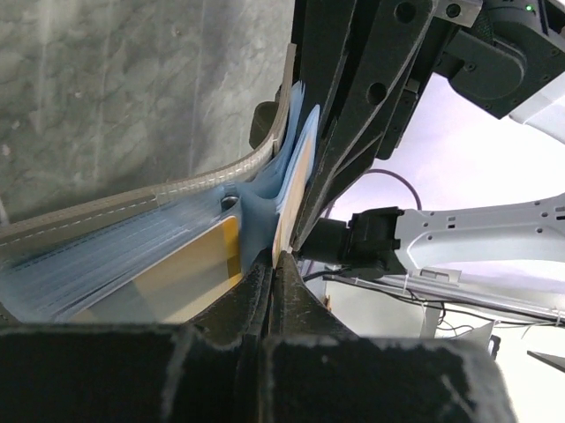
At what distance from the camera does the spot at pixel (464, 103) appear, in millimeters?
658mm
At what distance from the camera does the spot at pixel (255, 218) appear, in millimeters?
134mm
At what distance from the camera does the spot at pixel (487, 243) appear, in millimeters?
406mm
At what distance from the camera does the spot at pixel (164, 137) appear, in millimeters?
210mm
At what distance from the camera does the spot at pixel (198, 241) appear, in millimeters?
134mm
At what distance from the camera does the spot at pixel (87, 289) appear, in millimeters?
120mm
